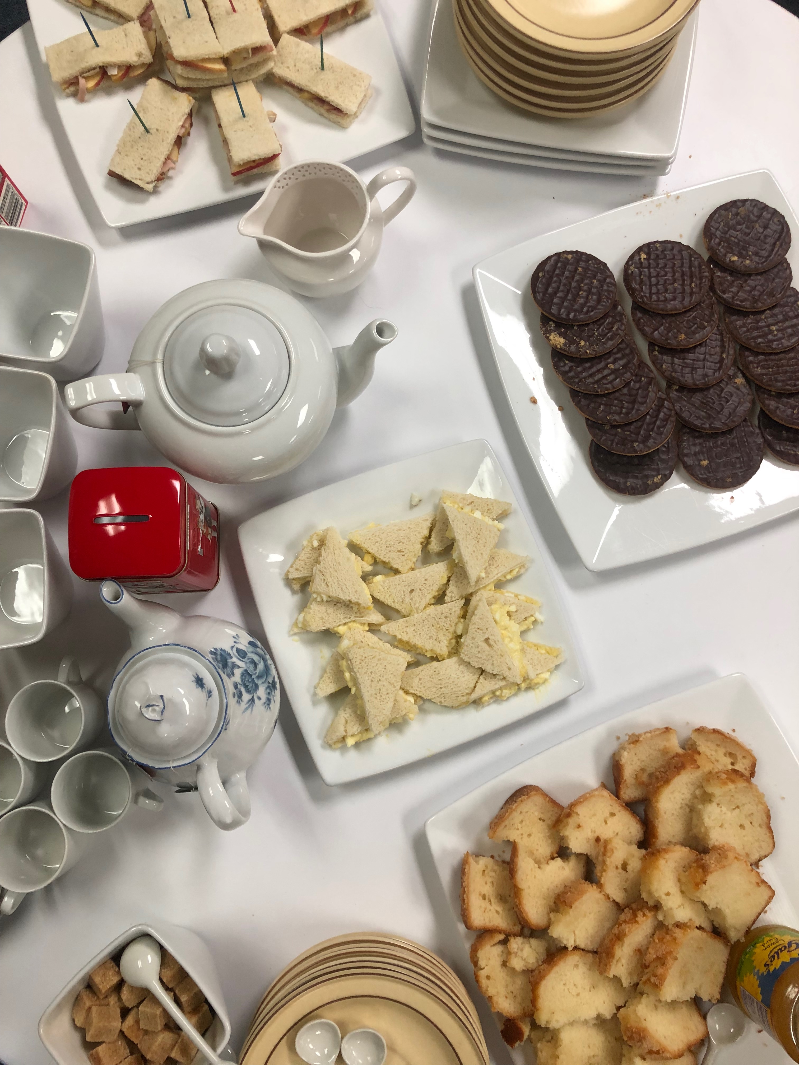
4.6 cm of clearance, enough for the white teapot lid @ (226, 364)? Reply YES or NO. NO
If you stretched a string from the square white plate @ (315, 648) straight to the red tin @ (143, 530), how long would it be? 22 cm
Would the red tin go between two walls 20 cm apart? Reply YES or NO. YES
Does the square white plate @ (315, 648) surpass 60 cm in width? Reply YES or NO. NO
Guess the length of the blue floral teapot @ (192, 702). 19 cm
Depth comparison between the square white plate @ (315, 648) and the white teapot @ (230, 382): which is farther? The square white plate
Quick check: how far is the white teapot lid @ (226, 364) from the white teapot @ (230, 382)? 2 cm
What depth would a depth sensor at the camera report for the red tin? 63 cm
